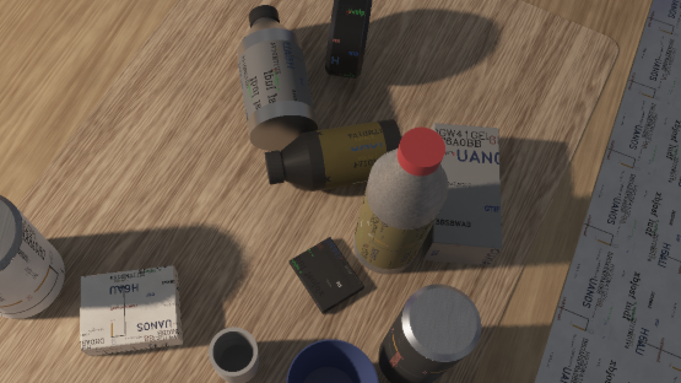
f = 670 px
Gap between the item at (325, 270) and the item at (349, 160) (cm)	4.3 cm
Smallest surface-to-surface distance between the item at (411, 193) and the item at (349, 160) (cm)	2.4 cm
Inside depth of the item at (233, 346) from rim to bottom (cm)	4.6 cm
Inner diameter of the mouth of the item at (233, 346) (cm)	3.2 cm
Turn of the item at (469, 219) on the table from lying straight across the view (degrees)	87 deg
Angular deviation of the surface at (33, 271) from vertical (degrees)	0 deg
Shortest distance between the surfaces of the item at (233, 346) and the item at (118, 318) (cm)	3.1 cm
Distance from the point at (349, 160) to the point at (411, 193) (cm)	13.1 cm
